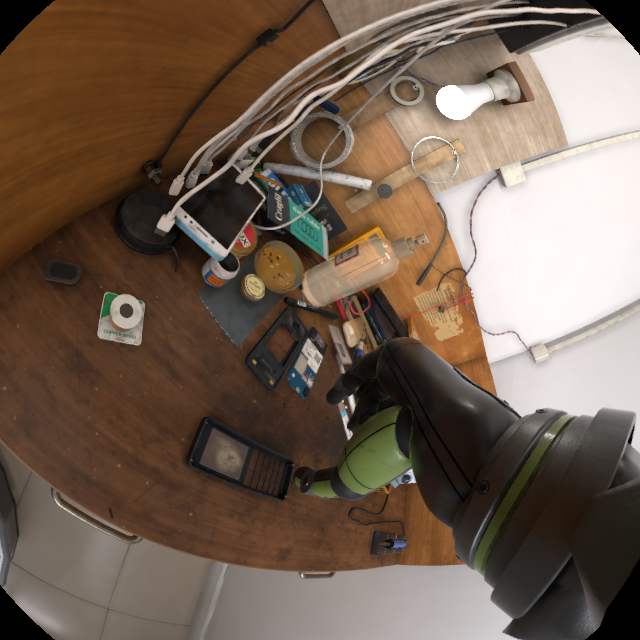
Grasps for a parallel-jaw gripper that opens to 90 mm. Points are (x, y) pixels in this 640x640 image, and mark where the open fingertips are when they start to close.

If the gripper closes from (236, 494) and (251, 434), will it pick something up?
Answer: Yes

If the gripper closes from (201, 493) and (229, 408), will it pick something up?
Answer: Yes

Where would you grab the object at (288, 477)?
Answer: [[235, 498], [255, 432]]

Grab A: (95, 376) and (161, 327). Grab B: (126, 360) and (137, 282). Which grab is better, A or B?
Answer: B

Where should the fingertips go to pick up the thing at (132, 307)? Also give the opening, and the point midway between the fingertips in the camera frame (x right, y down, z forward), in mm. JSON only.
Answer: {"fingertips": [[100, 300], [147, 333]], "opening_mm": 49, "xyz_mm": [-158, -2, 159]}

